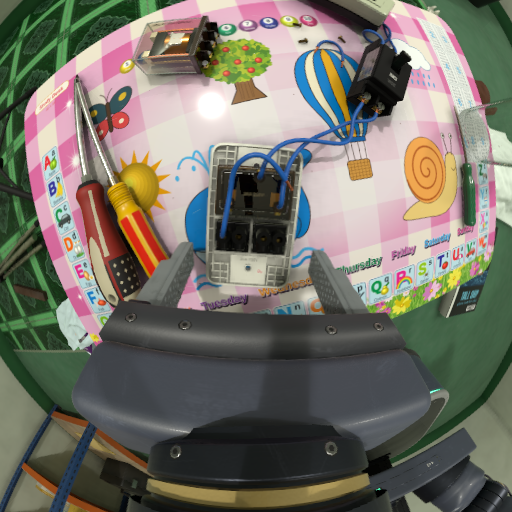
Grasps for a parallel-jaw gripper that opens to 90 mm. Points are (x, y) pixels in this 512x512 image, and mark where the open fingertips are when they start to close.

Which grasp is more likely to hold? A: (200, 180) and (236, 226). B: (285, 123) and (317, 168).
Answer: B

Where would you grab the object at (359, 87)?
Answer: [[306, 122], [344, 163]]

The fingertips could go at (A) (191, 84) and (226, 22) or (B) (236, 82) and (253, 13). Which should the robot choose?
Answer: A

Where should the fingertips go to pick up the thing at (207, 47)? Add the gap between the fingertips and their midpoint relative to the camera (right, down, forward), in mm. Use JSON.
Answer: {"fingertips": [[188, 50], [227, 50]], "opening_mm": 34, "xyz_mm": [-40, -172, 121]}

